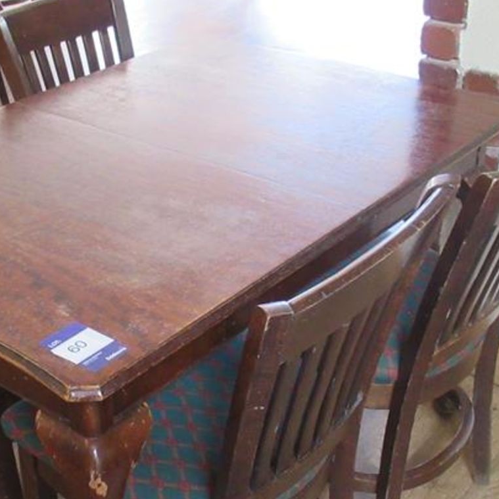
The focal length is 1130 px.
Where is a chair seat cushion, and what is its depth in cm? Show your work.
Pixel: (171, 444)
Edges: (22, 448), (310, 476)
Size in pixels = √((310 - 22)² + (476 - 448)²) = 289 px
Real size ≈ 49.3 cm
Distance from the camera = focal length × real size / size in pixels = 1130 × 49.3 / 289 = 192.8 cm
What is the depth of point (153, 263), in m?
1.824
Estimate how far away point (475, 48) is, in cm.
255.9
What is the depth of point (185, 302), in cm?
172.4
